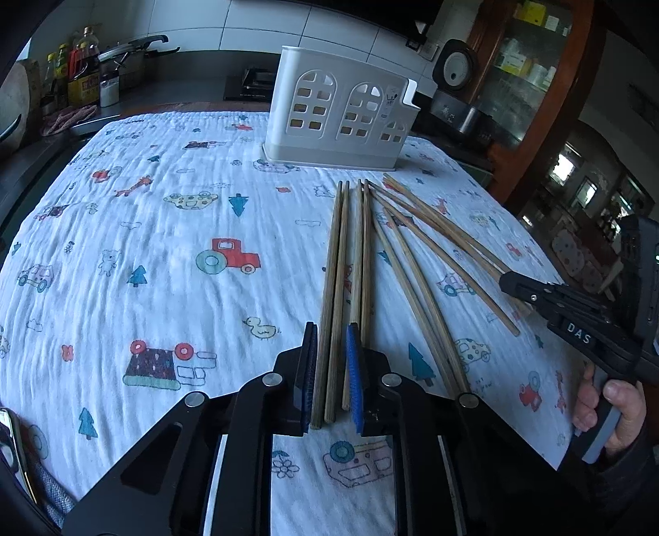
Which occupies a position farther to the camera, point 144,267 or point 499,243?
point 499,243

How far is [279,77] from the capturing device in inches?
8.91

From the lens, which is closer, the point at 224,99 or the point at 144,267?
the point at 144,267

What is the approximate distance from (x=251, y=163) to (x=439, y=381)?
0.282 m

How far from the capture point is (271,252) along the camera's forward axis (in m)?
0.184

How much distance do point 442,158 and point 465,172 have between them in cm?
6.7

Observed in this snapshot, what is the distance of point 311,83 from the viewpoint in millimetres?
218

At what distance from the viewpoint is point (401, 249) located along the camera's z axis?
0.227 metres

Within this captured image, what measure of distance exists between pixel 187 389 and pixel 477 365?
195 millimetres

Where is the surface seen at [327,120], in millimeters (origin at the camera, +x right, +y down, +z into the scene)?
(-6, -169, 260)

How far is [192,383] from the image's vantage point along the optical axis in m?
0.108

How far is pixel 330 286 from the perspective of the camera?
17.1 cm

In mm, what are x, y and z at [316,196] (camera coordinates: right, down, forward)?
(-16, -71, 249)

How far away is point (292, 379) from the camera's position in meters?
0.077

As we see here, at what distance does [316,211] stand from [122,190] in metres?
0.206

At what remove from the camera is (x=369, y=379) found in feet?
0.256

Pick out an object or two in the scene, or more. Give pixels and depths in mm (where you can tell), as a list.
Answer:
- white plastic utensil holder (340, 114): 257 mm
- pot (132, 54)
- printed white cloth (165, 248): 157 mm
- wooden cabinet (536, 83)

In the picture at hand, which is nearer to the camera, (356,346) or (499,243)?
(356,346)
